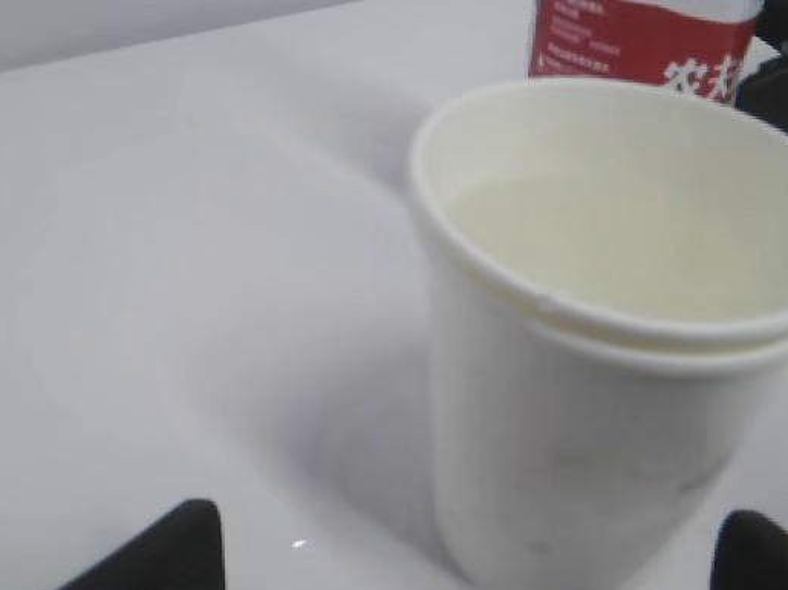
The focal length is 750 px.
The axial distance from the jaws to the bottle at (684, 46) is 74 millimeters.
To be in line with the bottle at (684, 46), the fingertips should slide 45 millimeters to the right.
To bring the jaws onto the bottle at (684, 46) vertically in the wrist view, the gripper should travel 74 millimeters up.
